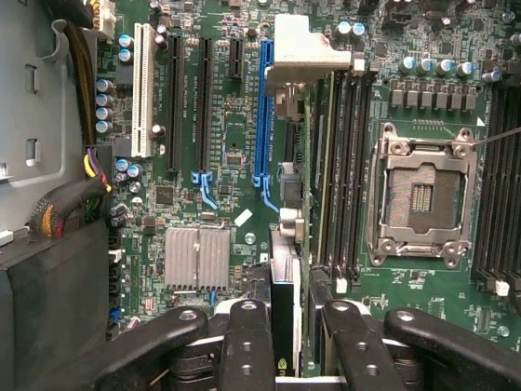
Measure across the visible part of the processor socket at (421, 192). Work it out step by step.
Physical size ≈ 8.4 cm
Opposite edges: (417, 256), (425, 139)
Size in pixels = √((425 - 417)² + (256 - 139)²) = 117 px
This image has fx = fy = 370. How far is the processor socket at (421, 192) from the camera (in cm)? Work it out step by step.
Distance = focal length × physical size / size in pixels = 370 × 8.4 / 117 = 26.6 cm
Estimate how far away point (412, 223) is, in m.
0.261
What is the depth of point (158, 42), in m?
0.235
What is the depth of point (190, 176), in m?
0.256
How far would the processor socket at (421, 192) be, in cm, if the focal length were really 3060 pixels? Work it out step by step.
Distance = focal length × physical size / size in pixels = 3060 × 8.4 / 117 = 219.7 cm
